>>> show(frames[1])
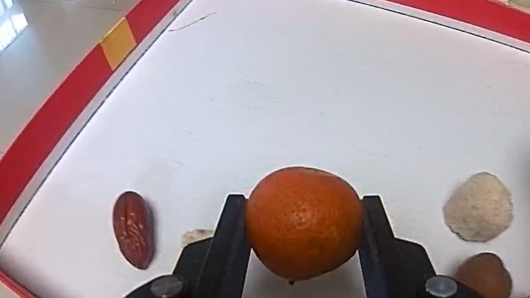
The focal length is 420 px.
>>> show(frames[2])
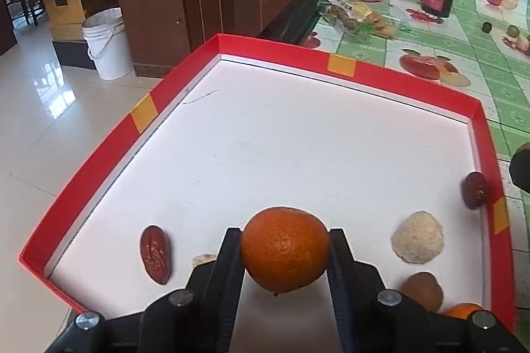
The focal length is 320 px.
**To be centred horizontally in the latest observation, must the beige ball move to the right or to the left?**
left

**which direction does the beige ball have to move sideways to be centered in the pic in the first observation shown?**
left

